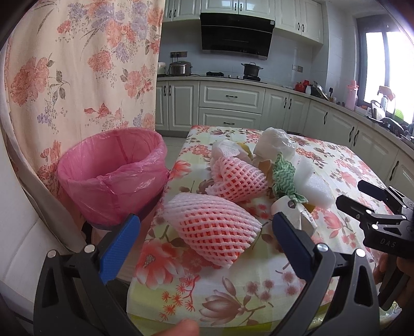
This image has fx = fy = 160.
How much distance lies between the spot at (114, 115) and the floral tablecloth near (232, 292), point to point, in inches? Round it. That's roughly 21 inches.
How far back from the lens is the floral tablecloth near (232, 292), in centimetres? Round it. Maybe 15 centimetres.
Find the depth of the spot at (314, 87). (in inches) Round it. About 55 inches.
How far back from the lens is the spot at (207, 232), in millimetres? I'd say 174 millimetres.
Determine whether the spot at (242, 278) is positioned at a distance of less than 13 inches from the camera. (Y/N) Y.
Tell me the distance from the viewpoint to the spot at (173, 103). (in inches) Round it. About 70 inches from the camera.
